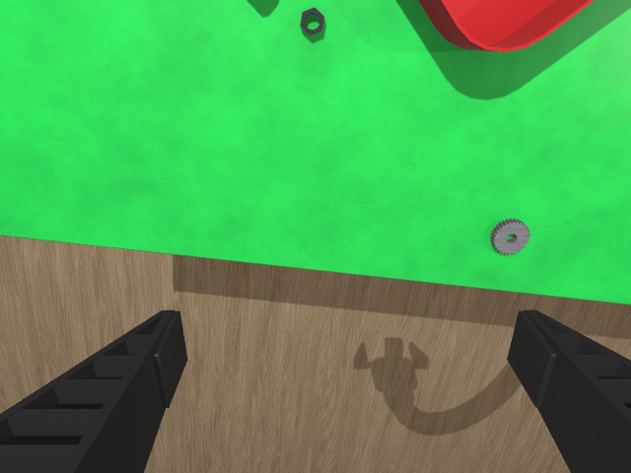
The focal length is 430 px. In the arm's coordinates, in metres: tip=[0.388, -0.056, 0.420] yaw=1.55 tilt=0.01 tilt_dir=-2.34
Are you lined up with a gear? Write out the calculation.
Gear: pixel (508, 230)
Where the gripper would land: (327, 126)
Offset right in the picture ≈ 0.190 m
Offset up in the picture ≈ -0.104 m
Picture right, in the arm's axes = (cos(yaw), sin(yaw)) = (cos(1.55), sin(1.55)) = (0.021, 1.000)
Picture up, in the arm's axes = (-sin(yaw), cos(yaw)) = (-1.000, 0.021)
Move = offset right × picture right + offset up × picture up = 0.190 × (0.021, 1.000) + (-0.104) × (-1.000, 0.021) = (0.108, 0.188) m
New position = tip + move = (0.388, -0.056) + (0.108, 0.188) = (0.496, 0.132) m
Length of the move = √(0.108² + 0.188²) = 0.217 m
Lined up (within 0.02 m)? 0.217 ≥ 0.02, so no
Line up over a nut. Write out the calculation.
Nut: pixel (318, 15)
Where the gripper would land: (327, 126)
Offset right in the picture ≈ -0.008 m
Offset up in the picture ≈ 0.096 m
Picture right, in the arm's axes = (cos(yaw), sin(yaw)) = (cos(1.55), sin(1.55)) = (0.021, 1.000)
Picture up, in the arm's axes = (-sin(yaw), cos(yaw)) = (-1.000, 0.021)
Move = offset right × picture right + offset up × picture up = -0.008 × (0.021, 1.000) + 0.096 × (-1.000, 0.021) = (-0.096, -0.006) m
New position = tip + move = (0.388, -0.056) + (-0.096, -0.006) = (0.292, -0.062) m
Length of the move = √((-0.096)² + (-0.006)²) = 0.096 m
Lined up to begin with (within 0.02 m)? 0.096 ≥ 0.02, so no
